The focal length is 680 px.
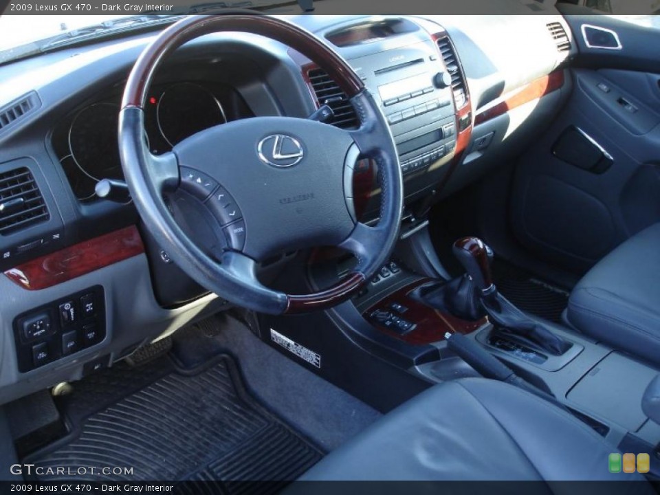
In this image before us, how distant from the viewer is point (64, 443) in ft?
6.45

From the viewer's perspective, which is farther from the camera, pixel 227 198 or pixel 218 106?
pixel 218 106

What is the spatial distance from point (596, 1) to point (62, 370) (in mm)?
2415

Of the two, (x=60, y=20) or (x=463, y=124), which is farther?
(x=463, y=124)

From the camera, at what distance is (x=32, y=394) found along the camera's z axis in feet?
6.55

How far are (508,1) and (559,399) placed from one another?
1.57 m

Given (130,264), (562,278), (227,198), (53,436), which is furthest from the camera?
(562,278)

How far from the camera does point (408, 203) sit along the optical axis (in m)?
2.21

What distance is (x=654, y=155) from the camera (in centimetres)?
244

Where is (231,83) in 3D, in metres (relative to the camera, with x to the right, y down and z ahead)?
(-0.25, -0.42, 1.75)

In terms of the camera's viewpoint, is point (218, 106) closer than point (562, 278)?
Yes

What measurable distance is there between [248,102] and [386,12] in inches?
27.5

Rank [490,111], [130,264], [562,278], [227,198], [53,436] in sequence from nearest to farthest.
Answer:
[227,198] → [130,264] → [53,436] → [490,111] → [562,278]

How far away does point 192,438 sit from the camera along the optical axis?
6.76 feet

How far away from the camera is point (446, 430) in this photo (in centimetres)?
129

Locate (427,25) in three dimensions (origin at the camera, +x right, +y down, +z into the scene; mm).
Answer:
(313, -716, 2195)

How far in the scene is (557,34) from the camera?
2.59 meters

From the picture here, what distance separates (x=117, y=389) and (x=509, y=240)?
5.67ft

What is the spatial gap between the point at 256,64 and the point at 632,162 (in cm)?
153

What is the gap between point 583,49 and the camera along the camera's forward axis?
8.67ft

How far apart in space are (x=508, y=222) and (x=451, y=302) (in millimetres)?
987

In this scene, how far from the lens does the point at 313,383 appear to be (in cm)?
219

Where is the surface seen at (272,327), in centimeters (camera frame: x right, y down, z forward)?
(-19, 26, 223)
